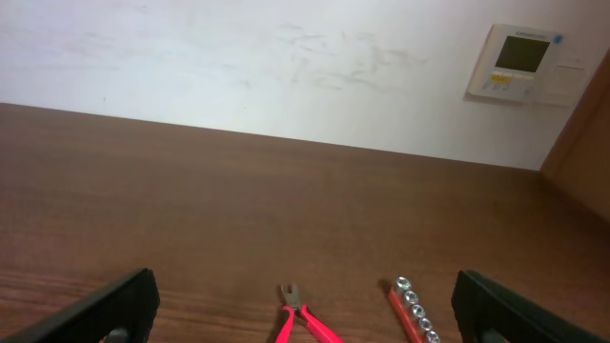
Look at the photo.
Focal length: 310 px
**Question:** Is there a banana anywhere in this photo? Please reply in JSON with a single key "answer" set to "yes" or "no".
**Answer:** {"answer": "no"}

**Question:** Order the point at x=500, y=272 and the point at x=497, y=114 by distance to the camera: which is closest?
**Answer:** the point at x=500, y=272

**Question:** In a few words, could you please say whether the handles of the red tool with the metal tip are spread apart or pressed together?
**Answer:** Spread apart

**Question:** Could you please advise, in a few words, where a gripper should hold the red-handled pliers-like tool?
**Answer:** By its red handles

